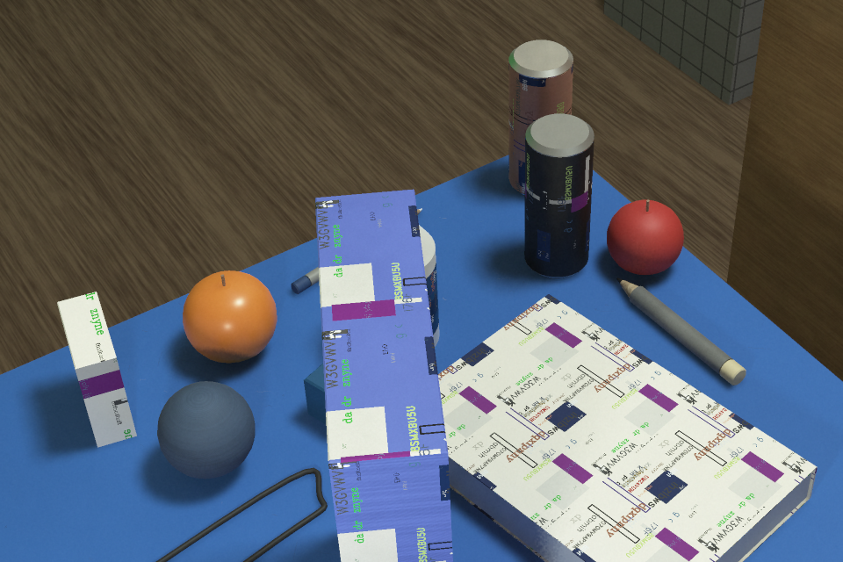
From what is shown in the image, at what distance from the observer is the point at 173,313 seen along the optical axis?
1208 mm

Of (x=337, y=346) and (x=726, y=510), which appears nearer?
(x=337, y=346)

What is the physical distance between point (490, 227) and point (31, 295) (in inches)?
49.88

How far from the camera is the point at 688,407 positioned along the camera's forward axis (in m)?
1.064

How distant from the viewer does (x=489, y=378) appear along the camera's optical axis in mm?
1093

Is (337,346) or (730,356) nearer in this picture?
(337,346)

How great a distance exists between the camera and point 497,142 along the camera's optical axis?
257.6cm

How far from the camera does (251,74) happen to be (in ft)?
9.052

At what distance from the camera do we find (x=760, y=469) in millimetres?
1020

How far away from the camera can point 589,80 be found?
2700 millimetres

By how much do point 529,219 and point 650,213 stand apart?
0.317 ft

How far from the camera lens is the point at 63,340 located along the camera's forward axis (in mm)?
2262

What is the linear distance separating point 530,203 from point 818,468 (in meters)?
0.301

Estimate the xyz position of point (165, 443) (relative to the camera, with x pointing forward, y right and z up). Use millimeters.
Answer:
(1044, -180, -115)

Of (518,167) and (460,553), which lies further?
(518,167)

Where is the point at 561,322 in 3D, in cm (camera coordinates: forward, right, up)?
(113.2, 10.7, -3.2)

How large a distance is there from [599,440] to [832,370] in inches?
24.28
